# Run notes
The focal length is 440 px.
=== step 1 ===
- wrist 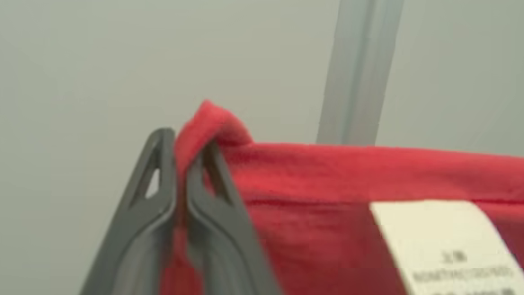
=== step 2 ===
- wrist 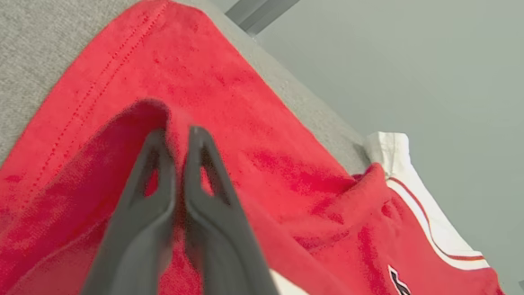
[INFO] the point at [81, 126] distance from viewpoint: 15.0 centimetres.
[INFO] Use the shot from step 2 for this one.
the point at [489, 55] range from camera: 72.5 centimetres.
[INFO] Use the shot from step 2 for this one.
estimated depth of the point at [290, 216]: 22.6 centimetres.
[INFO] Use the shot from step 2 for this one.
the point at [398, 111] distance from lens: 80.2 centimetres.
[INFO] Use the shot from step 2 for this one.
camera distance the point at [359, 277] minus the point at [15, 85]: 11.3 centimetres.
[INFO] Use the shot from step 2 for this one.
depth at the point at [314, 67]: 73.7 centimetres.
